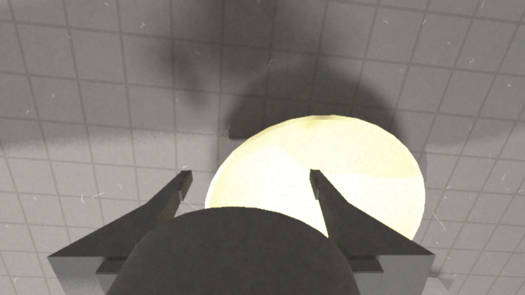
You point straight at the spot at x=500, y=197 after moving 0.25 m to the right and 0.07 m down.
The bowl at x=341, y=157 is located 0.10 m from the end effector's fingertips.
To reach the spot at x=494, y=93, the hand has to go right.
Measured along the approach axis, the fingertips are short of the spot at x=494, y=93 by 0.07 m.
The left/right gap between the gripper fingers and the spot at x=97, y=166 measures 0.14 m to the left.
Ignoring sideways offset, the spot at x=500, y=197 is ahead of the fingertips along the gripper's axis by 0.07 m.
